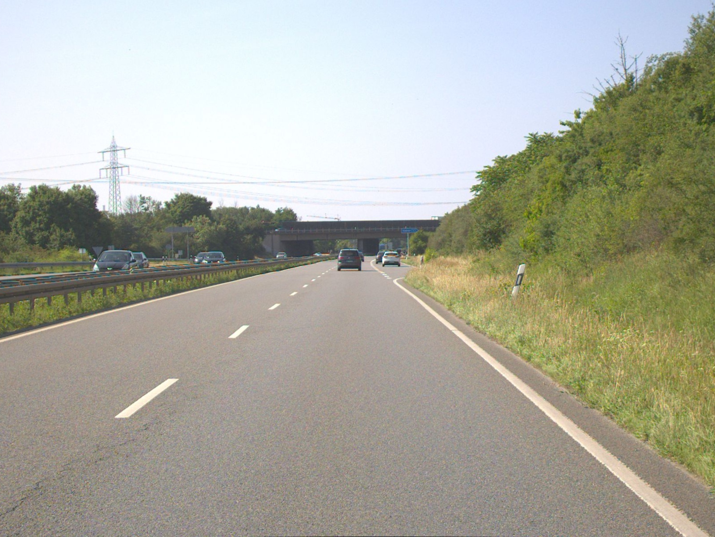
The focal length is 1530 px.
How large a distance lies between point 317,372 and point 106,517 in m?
9.80

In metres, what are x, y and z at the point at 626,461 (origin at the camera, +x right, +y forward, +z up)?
(1.88, 10.72, -1.34)

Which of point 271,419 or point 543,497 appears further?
point 271,419

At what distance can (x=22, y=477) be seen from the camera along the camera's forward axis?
32.7 feet

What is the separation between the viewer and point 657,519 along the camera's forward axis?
850 cm

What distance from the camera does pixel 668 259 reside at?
32.8 m

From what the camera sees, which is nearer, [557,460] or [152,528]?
[152,528]

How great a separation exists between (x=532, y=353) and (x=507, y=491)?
37.8 feet

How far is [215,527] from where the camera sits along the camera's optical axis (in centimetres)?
818

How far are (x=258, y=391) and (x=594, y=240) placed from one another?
27789 mm

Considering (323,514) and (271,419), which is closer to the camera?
(323,514)

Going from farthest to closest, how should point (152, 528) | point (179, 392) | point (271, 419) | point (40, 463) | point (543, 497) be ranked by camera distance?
point (179, 392)
point (271, 419)
point (40, 463)
point (543, 497)
point (152, 528)

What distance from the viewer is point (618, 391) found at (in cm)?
1460

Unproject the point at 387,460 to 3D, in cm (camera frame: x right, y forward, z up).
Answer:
(21, 1080, -134)

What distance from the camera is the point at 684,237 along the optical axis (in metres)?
28.7

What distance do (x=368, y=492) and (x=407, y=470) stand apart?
3.27 ft

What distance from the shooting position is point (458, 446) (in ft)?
37.7

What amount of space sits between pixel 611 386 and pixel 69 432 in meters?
5.29

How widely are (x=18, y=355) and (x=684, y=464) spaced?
1270cm

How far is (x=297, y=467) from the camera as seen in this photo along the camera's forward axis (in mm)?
10455

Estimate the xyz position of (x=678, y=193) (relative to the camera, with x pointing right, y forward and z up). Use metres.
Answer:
(7.29, 34.74, 1.70)

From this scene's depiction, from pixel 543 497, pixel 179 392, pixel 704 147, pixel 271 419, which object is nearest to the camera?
pixel 543 497

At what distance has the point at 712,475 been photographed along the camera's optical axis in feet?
32.5
